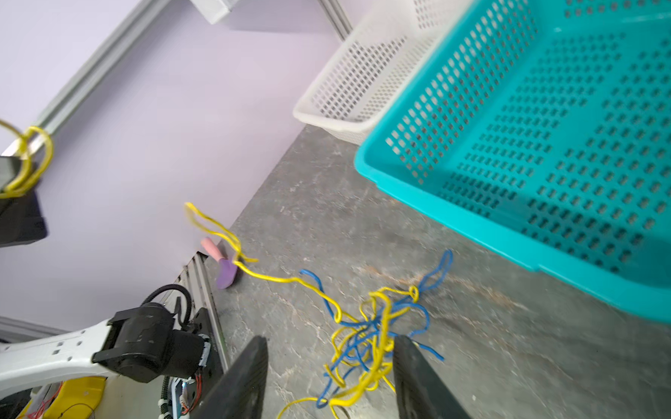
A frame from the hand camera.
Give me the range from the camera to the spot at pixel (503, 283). It's about 23.9 cm away.
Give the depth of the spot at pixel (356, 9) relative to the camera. 66.3 cm from the camera.
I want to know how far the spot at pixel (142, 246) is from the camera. 61.8 cm or so.
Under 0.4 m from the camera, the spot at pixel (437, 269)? Yes
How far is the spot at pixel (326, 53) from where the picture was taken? Roughly 73.2 cm.
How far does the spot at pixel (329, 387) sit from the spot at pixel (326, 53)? Somewhere around 75.8 cm.
